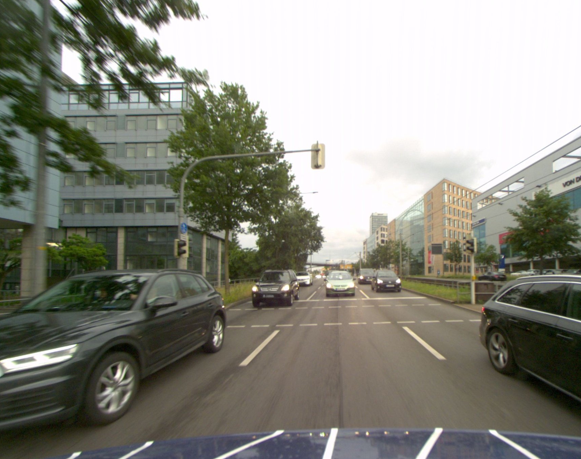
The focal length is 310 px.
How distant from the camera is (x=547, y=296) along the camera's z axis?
3144 millimetres

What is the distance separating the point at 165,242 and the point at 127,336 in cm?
3779

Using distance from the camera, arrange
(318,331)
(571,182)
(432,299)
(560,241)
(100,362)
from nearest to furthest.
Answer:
(100,362)
(318,331)
(432,299)
(560,241)
(571,182)

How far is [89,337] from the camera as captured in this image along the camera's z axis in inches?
129

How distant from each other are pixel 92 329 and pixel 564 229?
1631 inches

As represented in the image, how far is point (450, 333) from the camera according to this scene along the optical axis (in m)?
7.00

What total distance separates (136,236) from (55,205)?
22050mm

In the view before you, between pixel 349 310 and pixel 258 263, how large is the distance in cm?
4953

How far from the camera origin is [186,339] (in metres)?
4.97

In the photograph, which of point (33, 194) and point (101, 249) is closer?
point (33, 194)

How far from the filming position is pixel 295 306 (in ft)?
46.3

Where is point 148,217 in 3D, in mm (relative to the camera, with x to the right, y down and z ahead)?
(-16260, -1025, 39792)

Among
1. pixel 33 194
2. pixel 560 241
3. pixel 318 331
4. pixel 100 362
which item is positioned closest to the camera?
pixel 100 362

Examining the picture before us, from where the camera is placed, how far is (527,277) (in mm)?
35383

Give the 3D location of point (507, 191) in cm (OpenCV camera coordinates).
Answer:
(4740, -859, 6289)

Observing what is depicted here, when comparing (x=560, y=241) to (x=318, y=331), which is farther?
(x=560, y=241)

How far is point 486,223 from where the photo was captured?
64.4m

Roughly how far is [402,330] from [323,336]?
2192 mm

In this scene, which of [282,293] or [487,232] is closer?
[282,293]

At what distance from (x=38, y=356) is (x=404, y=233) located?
1905 inches

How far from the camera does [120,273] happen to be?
130 ft

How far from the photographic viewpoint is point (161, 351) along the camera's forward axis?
4.27m

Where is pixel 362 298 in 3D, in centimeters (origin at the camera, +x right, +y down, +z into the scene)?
(413, 388, 1659)
